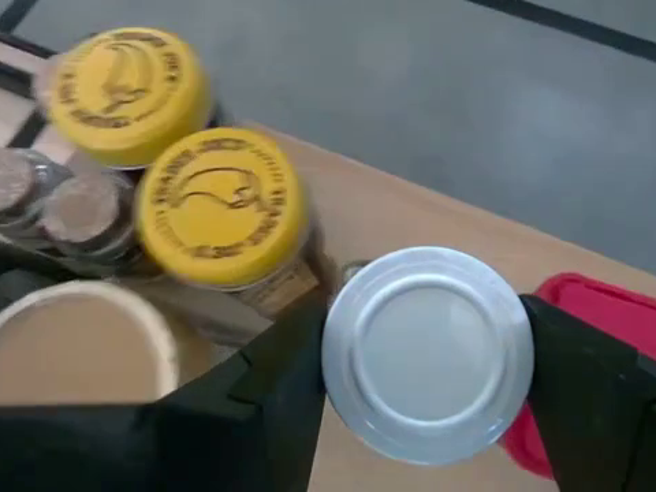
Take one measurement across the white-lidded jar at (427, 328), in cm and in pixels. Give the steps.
True size ≈ 4.6 cm
Opposite edges: (427, 246), (427, 463)
Apparent size = 463 - 246 = 217 px
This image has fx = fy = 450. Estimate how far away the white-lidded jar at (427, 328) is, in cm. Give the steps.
Depth = focal length × true size / apparent size = 450 × 4.6 / 217 = 9.5 cm
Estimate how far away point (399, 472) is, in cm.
20.6
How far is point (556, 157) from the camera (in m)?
1.23
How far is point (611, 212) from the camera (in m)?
1.18
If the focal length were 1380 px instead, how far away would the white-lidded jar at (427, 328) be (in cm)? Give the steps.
Depth = focal length × true size / apparent size = 1380 × 4.6 / 217 = 29.3 cm
